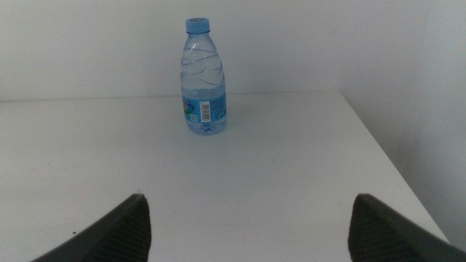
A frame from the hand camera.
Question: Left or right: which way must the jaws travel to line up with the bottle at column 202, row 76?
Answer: left

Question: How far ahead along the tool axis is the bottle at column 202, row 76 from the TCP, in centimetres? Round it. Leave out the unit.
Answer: 36

